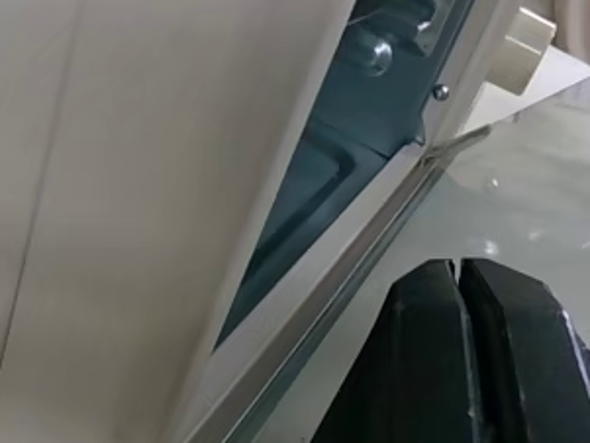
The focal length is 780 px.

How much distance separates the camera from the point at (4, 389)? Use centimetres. 9.7 centimeters
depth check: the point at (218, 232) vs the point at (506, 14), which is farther The point at (506, 14)
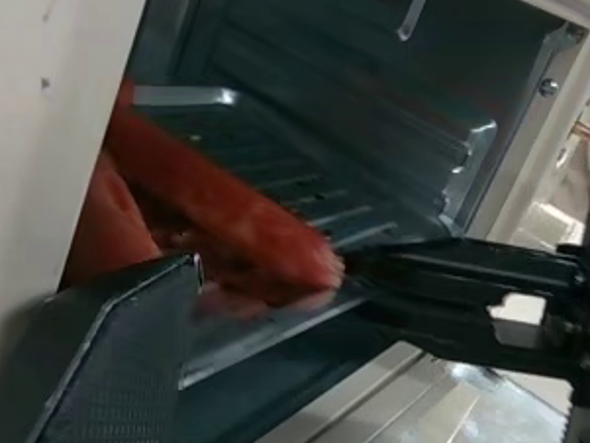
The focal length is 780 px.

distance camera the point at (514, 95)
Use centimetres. 33.4 centimeters
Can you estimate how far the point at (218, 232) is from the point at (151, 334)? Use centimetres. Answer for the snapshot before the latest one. 1.5 centimeters
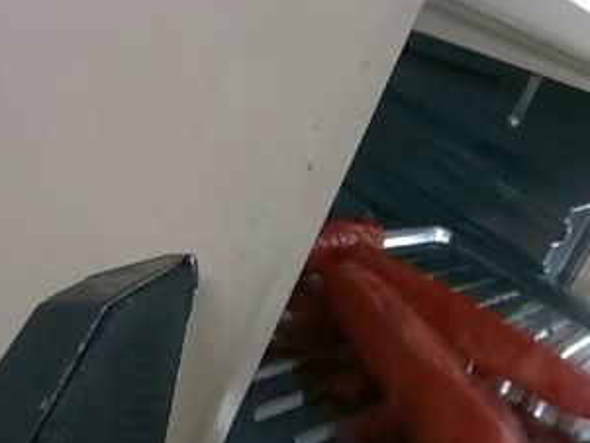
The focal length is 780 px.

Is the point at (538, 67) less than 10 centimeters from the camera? No
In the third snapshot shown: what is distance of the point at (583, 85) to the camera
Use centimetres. 19.4 centimeters
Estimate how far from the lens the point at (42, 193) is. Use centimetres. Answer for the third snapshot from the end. 8.5 centimeters
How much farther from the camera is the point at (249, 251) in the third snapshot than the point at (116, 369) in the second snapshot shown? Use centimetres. 3.1 centimeters
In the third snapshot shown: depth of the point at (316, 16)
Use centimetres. 10.8 centimeters
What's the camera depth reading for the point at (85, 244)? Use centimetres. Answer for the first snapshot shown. 8.6 centimeters
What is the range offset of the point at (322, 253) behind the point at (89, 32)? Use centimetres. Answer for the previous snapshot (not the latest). 15.0 centimeters
